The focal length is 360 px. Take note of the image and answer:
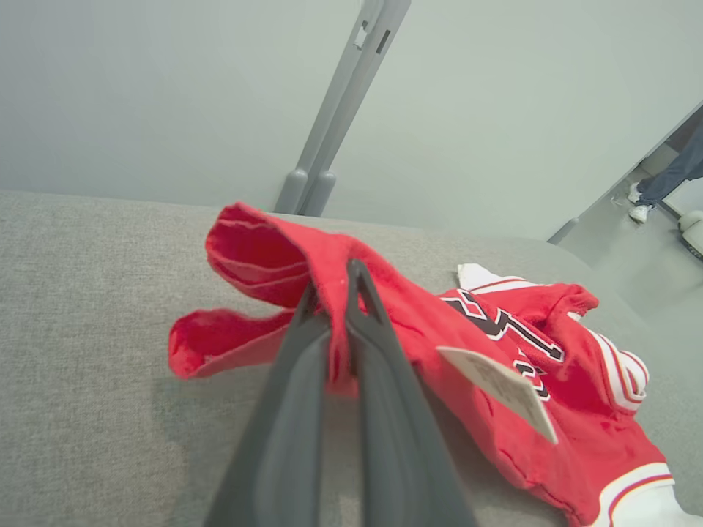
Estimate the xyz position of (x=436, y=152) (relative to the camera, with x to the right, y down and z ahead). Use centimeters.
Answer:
(17.7, -23.3, 75.4)

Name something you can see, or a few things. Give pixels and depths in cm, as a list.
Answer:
- grey metal post (337, 102): 58.1 cm
- pale grey wall (79, 88): 41.6 cm

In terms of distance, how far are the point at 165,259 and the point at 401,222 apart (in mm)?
702

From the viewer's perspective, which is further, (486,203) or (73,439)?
(486,203)

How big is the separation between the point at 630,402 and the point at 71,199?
47.0 cm

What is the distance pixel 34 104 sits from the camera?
0.409m

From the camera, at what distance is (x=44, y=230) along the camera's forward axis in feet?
0.706

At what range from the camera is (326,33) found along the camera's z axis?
48.8 centimetres

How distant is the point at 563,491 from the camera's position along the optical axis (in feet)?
0.766

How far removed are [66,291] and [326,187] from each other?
1.816 ft

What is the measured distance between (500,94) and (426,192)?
0.245 m

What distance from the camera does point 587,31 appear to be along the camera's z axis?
2.156 ft

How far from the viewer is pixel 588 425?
0.963 ft

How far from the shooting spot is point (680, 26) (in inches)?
28.83

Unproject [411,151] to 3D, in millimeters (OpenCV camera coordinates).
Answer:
(122, -228, 728)

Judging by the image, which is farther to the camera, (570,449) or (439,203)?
(439,203)

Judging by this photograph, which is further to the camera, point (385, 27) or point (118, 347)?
point (385, 27)

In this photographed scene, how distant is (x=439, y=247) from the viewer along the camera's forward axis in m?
0.441
